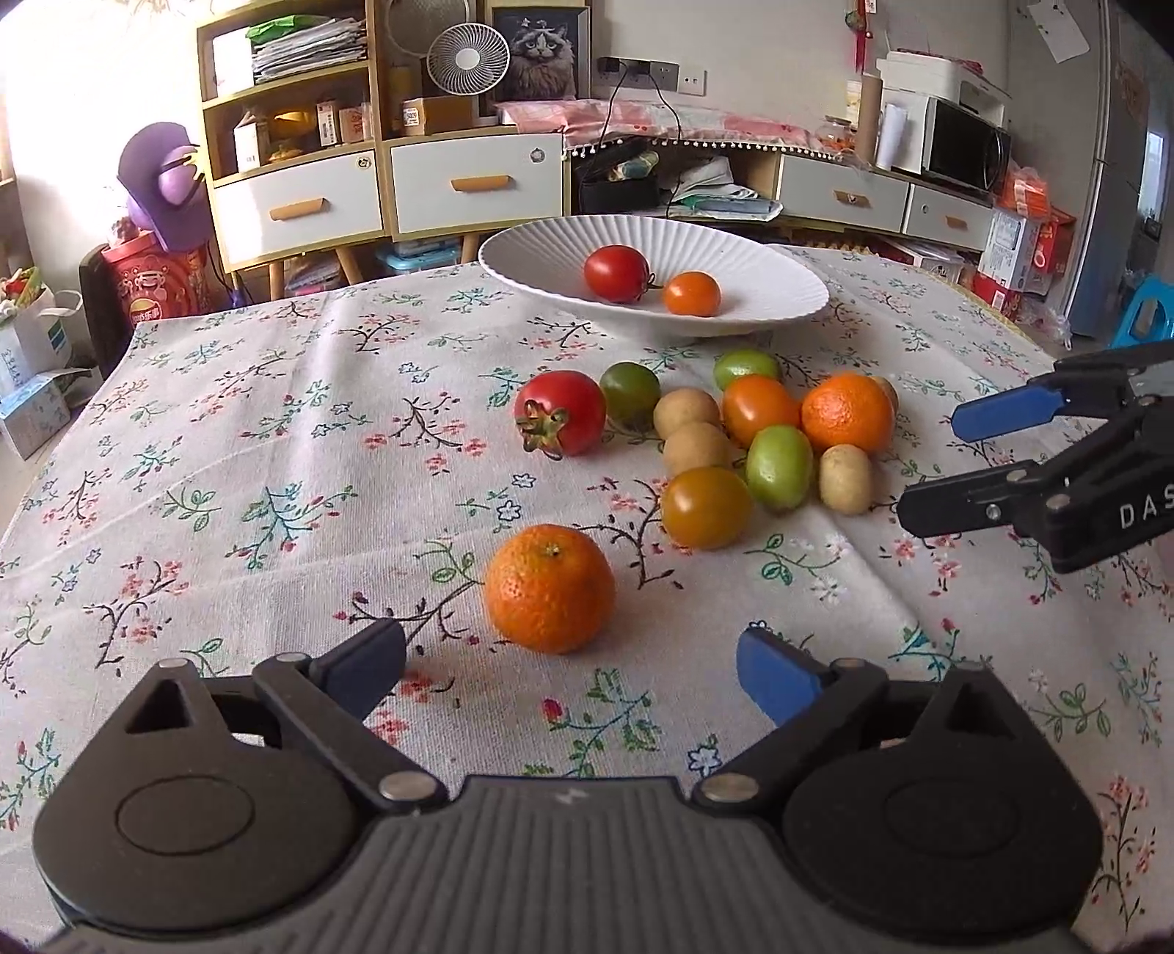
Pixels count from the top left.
The width of the red tomato @ 560,409 is 37 mm.
Depth-wise, of the smaller orange tomato @ 690,293 and the orange oval tomato @ 706,505, the nearer is the orange oval tomato.
The distance from the camera to the red tomato @ 560,409 is 203 mm.
Along the camera's viewing axis, the ribbed white plate @ 540,256 is 330 mm out.
